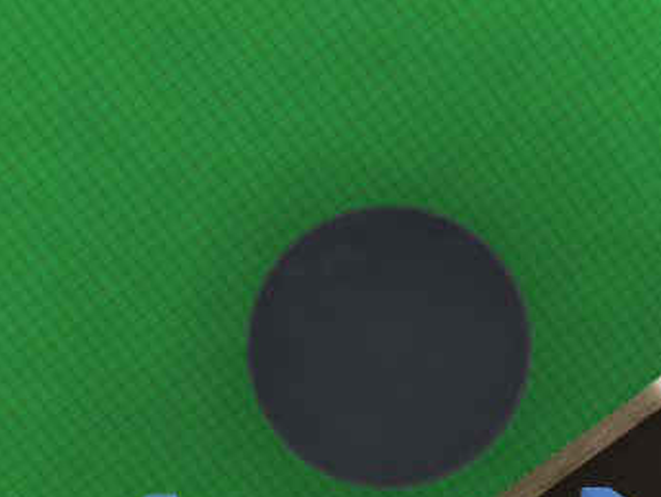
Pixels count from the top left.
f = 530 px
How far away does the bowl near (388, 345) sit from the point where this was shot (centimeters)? 41.3 centimeters
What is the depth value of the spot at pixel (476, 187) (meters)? 0.422 meters
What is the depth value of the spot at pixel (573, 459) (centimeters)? 99.0 centimeters
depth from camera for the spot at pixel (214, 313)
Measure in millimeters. 426 millimeters
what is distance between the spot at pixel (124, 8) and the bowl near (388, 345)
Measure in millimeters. 332 millimeters
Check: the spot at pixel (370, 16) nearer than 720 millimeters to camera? yes
